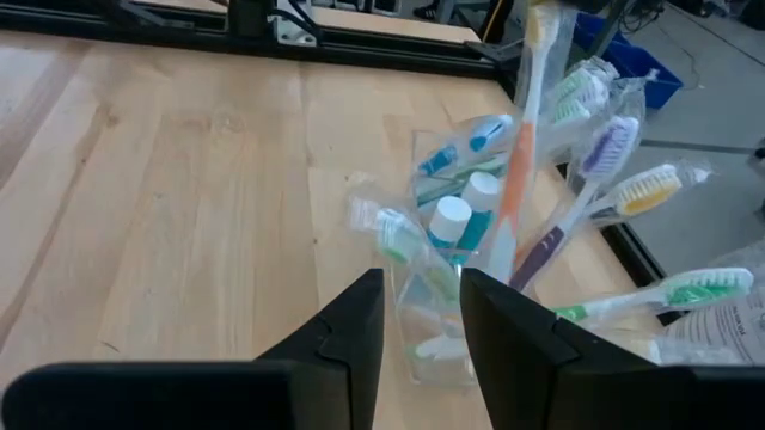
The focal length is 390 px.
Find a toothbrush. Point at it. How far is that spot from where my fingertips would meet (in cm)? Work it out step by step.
Where the fingertips would meet: at (422, 283), depth ~ 10.9 cm
Toothbrush: at (604, 161), depth ~ 18.6 cm
Forward = object depth - fingertip depth = 18.6 - 10.9 = 7.7 cm
Right of the fingertips ~ 9.6 cm
Down from the fingertips ~ -4.6 cm
Straight-line distance = sqrt(forward**2 + right**2 + down**2) = sqrt(7.7**2 + 9.6**2 + (-4.6)**2) = 13.1 cm
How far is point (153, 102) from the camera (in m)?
0.398
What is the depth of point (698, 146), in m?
2.451
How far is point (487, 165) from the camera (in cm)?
26.9
